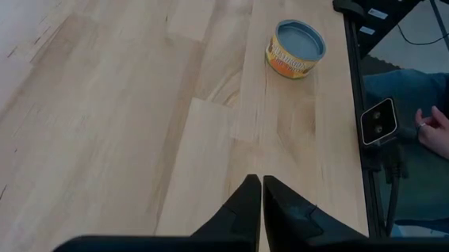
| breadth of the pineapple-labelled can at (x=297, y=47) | 5.7 cm |
